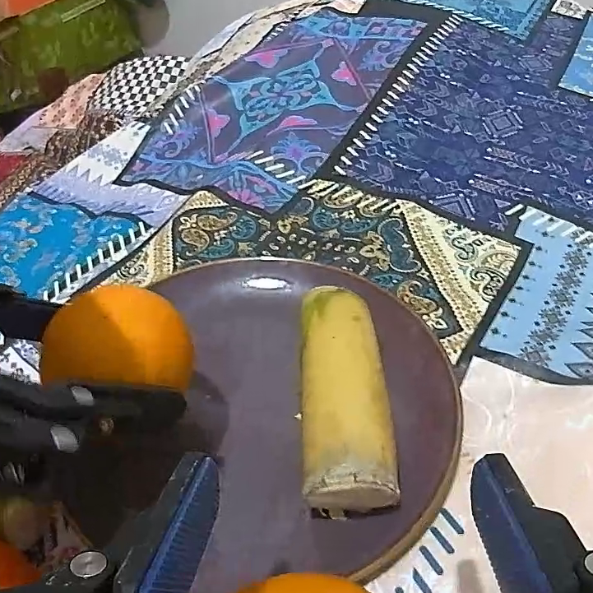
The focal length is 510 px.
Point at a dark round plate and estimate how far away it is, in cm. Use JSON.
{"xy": [239, 310], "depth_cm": 27.5}
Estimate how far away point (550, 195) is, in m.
0.327
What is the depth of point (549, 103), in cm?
36.8
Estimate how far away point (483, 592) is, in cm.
17.4
